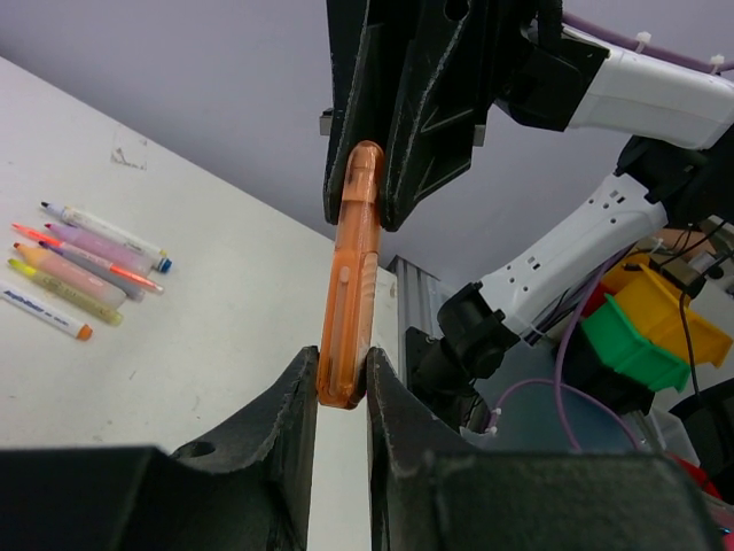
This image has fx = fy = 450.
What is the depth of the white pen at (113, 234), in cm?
45.3
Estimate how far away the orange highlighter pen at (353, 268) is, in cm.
13.9
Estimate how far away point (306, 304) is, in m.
0.586
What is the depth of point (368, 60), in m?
0.157
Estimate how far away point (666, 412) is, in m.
1.304
